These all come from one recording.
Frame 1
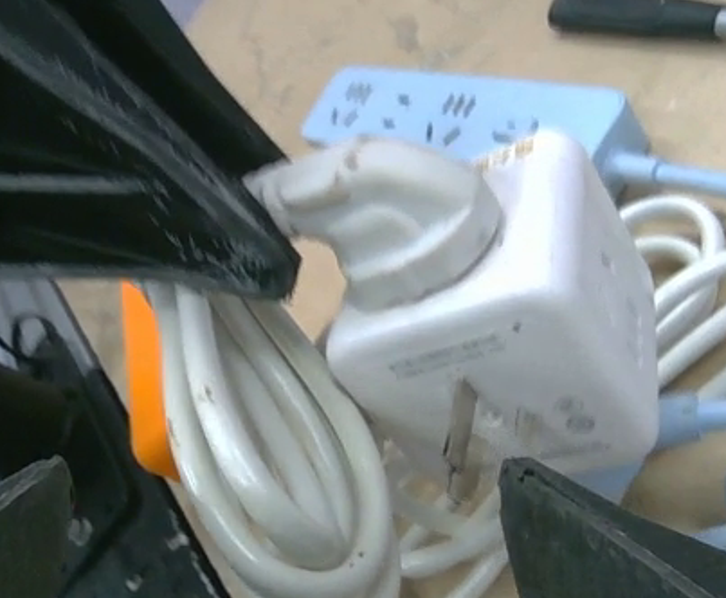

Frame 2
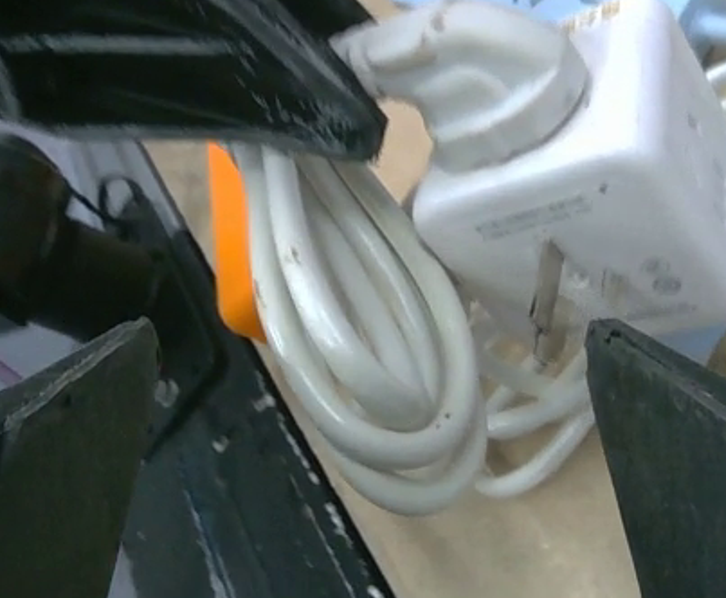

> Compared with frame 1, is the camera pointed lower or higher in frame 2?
lower
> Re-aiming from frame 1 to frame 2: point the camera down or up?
down
